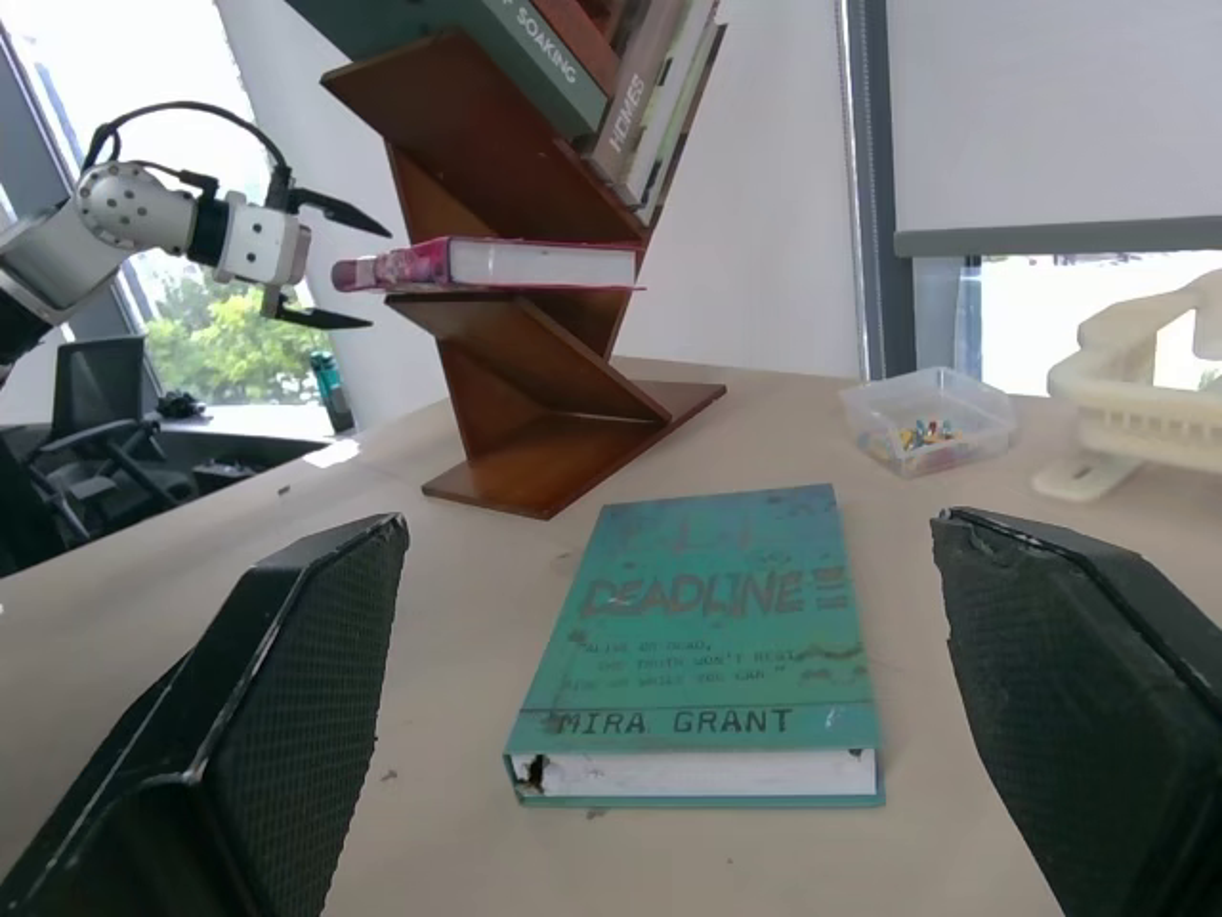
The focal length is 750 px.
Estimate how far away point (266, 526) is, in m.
0.691
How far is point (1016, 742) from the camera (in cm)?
8.0
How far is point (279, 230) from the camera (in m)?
0.518
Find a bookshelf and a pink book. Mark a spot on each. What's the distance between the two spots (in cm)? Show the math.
Bookshelf: pixel (548, 415), depth ≈ 75.3 cm
Pink book: pixel (451, 262), depth ≈ 45.5 cm
Difference across the image ≈ 8.5 cm
Depth difference = 75.3 - 45.5 = 29.8 cm
Total distance = √(difference across the image² + depth difference²) = √(8.5² + 29.8²) = 31.0 cm
